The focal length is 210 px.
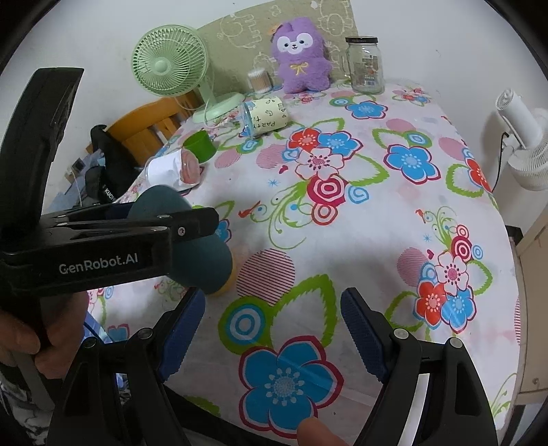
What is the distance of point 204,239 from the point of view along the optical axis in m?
0.163

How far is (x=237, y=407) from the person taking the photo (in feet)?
0.438

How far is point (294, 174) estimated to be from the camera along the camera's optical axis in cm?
26.7

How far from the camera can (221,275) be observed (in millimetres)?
184

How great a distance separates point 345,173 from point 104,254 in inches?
9.90

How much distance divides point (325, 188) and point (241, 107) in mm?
407

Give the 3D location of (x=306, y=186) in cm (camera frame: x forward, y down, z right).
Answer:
(24.7, -5.8, 4.1)

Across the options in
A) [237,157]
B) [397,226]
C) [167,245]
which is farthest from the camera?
[237,157]

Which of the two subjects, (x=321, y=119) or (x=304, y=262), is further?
(x=321, y=119)

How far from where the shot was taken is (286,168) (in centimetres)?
27.6

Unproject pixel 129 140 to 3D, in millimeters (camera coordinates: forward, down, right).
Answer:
(795, -468, -713)

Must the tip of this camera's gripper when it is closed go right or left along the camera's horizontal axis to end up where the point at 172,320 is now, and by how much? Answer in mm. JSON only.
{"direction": "left", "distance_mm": 46}

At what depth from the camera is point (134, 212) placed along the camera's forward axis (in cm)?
13.7

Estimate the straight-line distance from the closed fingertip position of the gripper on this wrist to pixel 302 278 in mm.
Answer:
63

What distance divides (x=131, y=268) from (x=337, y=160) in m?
0.263

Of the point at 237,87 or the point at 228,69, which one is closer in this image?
the point at 228,69

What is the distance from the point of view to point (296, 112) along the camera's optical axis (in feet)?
1.246

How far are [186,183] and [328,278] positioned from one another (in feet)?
0.806

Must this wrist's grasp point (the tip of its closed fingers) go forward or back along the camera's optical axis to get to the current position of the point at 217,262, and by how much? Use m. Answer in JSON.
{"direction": "forward", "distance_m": 0.047}

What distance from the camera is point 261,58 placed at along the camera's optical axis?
46.2cm

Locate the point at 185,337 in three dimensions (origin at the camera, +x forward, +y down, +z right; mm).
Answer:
(85, 48, -41)

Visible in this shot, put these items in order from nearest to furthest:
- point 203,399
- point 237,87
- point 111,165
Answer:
point 203,399, point 237,87, point 111,165

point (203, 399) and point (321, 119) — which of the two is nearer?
point (203, 399)

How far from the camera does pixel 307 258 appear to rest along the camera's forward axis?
196 mm

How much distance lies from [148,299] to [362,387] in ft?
0.826

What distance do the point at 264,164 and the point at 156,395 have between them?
0.988 feet

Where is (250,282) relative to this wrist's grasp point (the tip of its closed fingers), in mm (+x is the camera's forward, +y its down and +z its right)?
(71, 9, -22)
